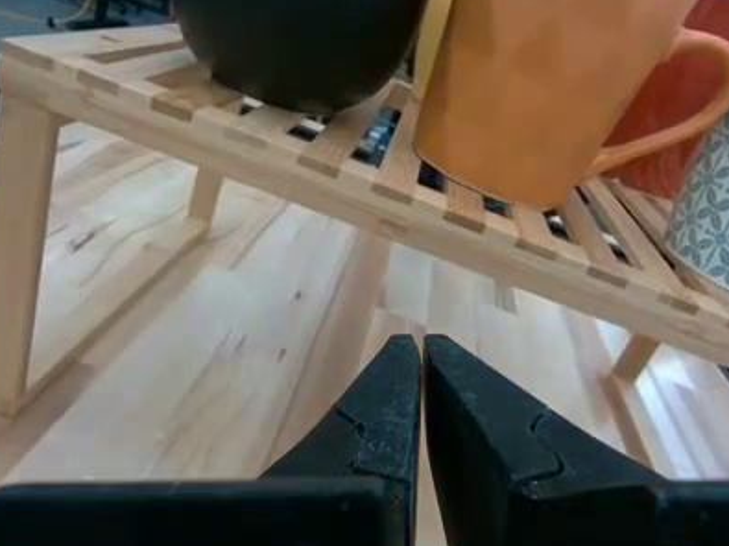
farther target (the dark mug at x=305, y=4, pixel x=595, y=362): pixel x=595, y=362
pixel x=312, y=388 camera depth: 37.6 cm
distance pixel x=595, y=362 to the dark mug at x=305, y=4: 43.1 cm
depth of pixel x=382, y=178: 21.8 cm
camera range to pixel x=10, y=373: 26.9 cm
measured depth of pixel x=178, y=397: 32.9 cm
